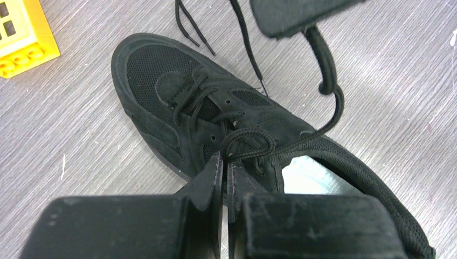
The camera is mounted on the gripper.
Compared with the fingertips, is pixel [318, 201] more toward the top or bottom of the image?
Bottom
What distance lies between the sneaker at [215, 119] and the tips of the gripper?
Around 29 mm
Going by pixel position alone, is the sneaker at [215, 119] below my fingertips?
No
